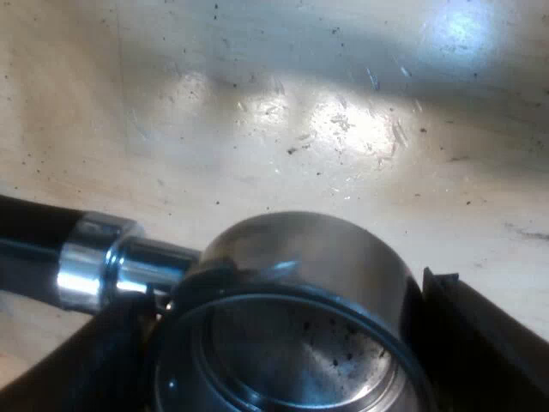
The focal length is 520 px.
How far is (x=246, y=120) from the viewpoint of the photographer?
0.249 metres

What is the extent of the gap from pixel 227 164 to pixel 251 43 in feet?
0.197

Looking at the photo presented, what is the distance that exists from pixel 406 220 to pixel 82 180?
0.189m

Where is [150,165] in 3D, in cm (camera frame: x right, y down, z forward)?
(-7.1, -2.7, 28.3)

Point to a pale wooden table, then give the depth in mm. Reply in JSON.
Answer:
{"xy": [300, 112], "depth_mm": 236}

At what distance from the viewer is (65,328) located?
365 millimetres

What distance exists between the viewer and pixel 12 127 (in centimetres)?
31.6

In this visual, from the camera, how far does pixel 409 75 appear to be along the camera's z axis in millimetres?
211

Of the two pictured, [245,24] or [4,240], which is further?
[245,24]

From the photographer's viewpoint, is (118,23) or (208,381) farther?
(118,23)

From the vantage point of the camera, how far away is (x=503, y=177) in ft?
0.691

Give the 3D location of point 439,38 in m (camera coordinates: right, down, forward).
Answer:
(0.060, -0.068, 0.202)

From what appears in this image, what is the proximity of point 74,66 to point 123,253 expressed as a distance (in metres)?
0.189

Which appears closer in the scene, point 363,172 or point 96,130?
point 363,172

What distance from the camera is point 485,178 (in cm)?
21.4

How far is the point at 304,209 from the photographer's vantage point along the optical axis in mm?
253

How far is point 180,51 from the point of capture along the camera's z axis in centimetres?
25.0

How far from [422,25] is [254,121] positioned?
0.281ft

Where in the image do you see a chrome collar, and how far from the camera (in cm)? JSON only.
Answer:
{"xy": [94, 262], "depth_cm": 12.5}
